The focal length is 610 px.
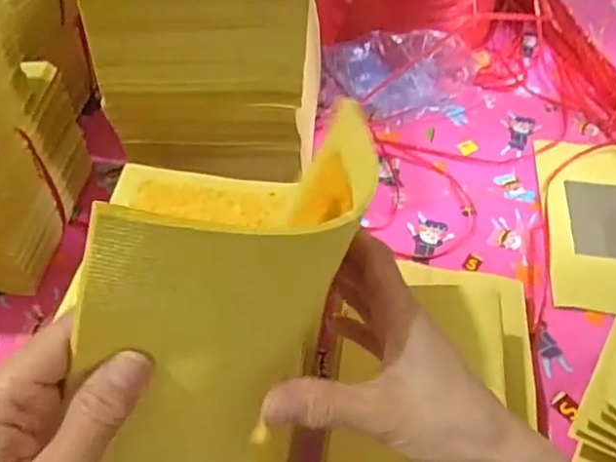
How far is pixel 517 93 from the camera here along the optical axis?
743 mm

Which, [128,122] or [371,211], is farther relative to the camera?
[371,211]

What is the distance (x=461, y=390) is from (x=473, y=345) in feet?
0.44

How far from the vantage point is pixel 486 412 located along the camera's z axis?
277 millimetres

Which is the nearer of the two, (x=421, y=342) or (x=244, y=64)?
(x=421, y=342)

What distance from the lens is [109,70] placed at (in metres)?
0.48

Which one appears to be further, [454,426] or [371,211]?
[371,211]

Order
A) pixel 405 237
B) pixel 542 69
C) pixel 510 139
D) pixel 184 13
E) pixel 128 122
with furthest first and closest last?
pixel 542 69
pixel 510 139
pixel 405 237
pixel 128 122
pixel 184 13

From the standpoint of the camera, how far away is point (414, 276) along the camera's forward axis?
526mm

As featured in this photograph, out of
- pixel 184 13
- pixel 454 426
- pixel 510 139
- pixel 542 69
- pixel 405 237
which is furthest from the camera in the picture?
pixel 542 69

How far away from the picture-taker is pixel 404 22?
0.71 m

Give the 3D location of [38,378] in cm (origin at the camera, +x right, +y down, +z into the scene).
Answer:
(-9.9, 5.5, 23.1)

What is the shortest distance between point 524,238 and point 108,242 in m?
0.48

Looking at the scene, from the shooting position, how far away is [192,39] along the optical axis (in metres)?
0.46

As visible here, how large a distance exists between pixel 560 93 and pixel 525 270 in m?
0.29

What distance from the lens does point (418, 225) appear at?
0.61m

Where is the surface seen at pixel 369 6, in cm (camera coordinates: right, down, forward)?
(7.2, -25.9, 69.9)

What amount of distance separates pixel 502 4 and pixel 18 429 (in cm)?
80.9

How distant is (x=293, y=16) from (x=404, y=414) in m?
0.30

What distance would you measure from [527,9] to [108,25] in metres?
0.59

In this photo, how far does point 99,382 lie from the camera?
0.785 feet

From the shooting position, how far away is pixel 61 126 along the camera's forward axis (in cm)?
56.6

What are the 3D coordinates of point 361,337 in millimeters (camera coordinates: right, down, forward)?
(26, 53, 298)
